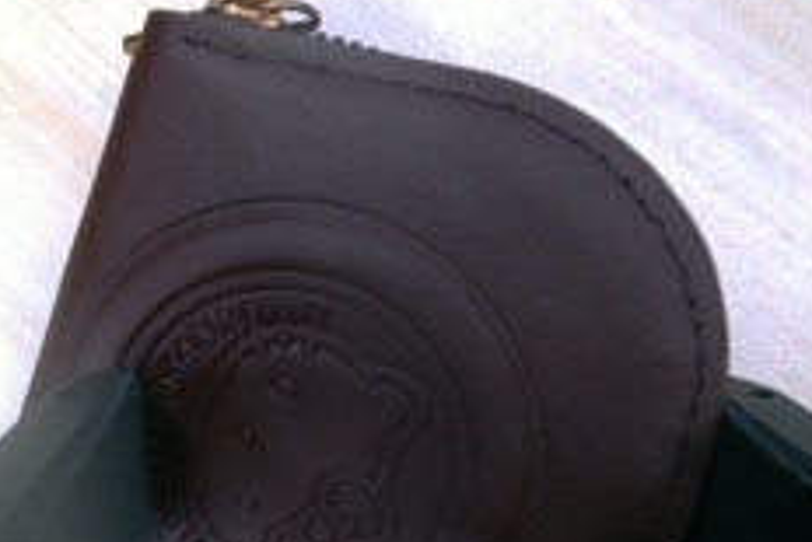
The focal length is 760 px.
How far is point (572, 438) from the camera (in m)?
0.087
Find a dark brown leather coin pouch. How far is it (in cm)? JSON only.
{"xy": [393, 274], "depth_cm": 8.8}
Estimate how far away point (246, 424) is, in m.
0.095
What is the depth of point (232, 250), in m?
0.092
